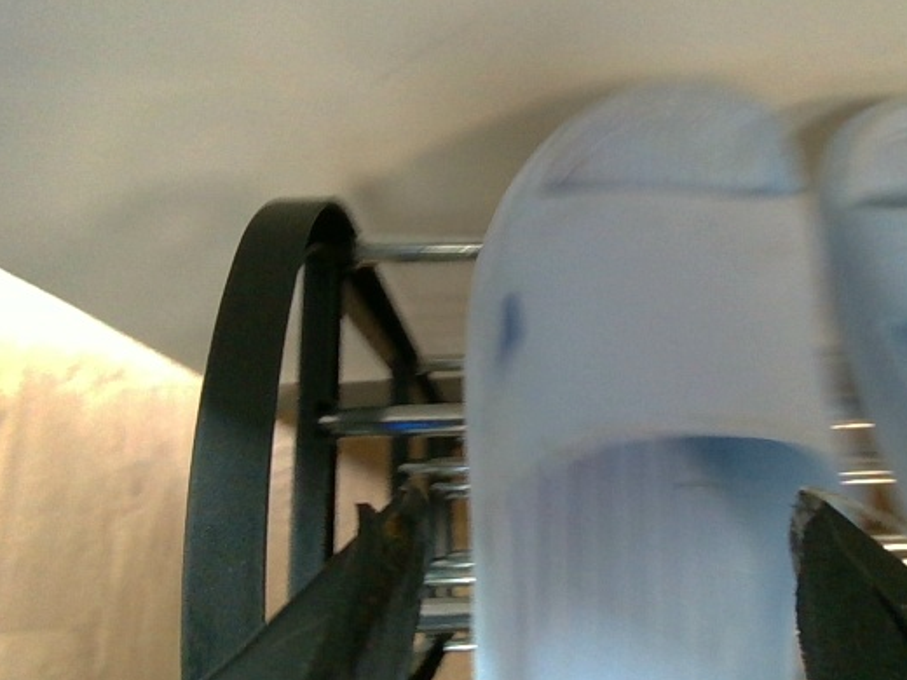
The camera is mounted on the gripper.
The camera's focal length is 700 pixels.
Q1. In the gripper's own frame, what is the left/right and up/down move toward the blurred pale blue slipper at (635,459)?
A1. 18 millimetres to the right, 50 millimetres down.

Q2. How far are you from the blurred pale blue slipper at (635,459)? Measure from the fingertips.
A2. 93 millimetres.

